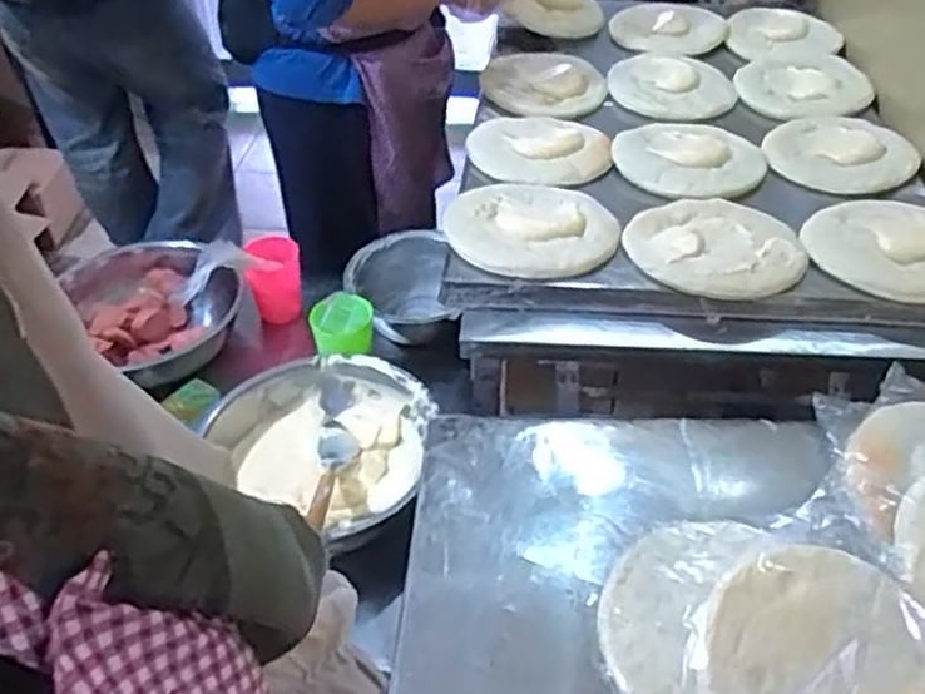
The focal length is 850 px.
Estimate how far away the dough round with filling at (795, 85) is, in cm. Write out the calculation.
Edges: (736, 90), (872, 86)
Physical span ≈ 22.0 cm
Span in pixels = √((872 − 736)² + (90 − 86)²) = 136 px
Distance from the camera = focal length × physical span / span in pixels = 850 × 22.0 / 136 = 137.5 cm
